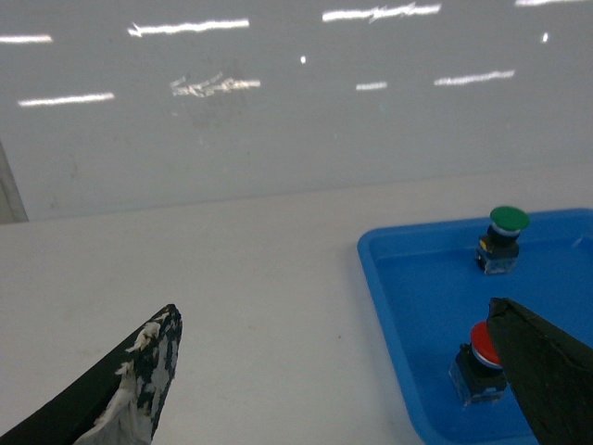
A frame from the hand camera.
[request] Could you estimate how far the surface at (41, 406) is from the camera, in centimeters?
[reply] Approximately 34cm
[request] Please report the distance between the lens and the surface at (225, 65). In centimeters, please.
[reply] Approximately 53cm
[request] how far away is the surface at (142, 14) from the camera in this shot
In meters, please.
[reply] Approximately 0.49m
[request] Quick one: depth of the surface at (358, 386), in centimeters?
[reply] Approximately 34cm
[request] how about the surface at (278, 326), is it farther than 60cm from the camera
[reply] No
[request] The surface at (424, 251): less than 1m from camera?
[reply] Yes
